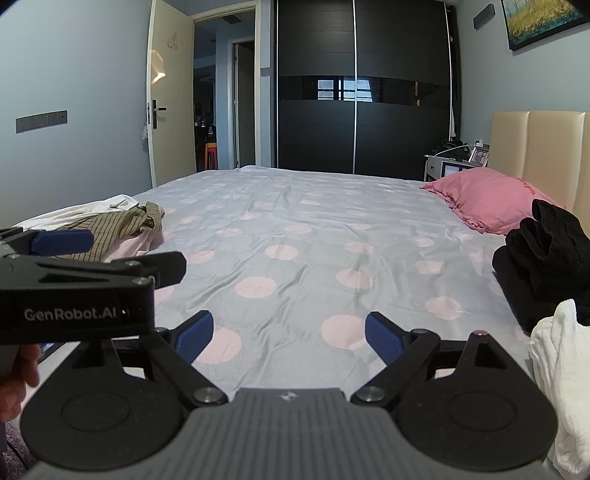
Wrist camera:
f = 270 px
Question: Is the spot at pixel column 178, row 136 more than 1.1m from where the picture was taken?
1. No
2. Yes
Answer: 2.

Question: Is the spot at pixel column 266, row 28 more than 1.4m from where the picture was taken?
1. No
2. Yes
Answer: 2.

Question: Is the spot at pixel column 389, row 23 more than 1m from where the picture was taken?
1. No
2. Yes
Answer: 2.

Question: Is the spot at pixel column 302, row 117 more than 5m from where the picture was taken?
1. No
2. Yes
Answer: 1.

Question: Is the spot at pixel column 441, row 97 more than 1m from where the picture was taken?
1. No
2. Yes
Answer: 2.

